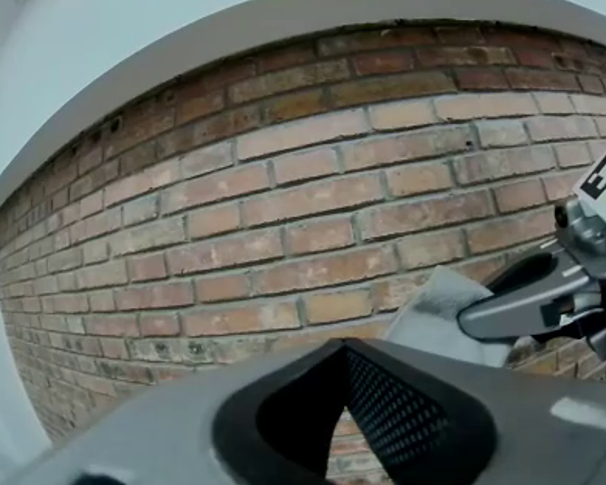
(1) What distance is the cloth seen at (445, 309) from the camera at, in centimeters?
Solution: 16.2
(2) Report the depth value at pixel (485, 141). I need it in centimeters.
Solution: 31.1
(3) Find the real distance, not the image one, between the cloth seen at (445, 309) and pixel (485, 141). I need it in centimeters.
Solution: 34.1
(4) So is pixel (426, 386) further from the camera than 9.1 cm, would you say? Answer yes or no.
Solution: no
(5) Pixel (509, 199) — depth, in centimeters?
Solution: 30.6
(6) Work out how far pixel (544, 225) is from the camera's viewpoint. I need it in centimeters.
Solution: 29.1
